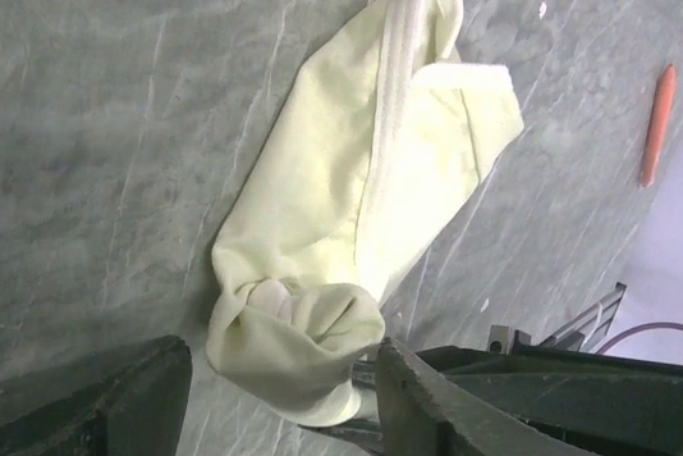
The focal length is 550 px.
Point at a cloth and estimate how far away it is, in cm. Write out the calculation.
Pixel: (399, 123)
Opposite edges: (243, 387), (462, 11)
Apparent size = √((462 − 243)² + (387 − 11)²) = 435 px
Real size ≈ 12.3 cm
Depth = focal length × real size ÷ apparent size = 550 × 12.3 ÷ 435 = 15.6 cm
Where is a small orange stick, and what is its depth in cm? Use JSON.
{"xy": [667, 83], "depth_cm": 41.6}
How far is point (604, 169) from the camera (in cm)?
40.4
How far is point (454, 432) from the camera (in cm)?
8.2
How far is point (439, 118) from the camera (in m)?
0.168
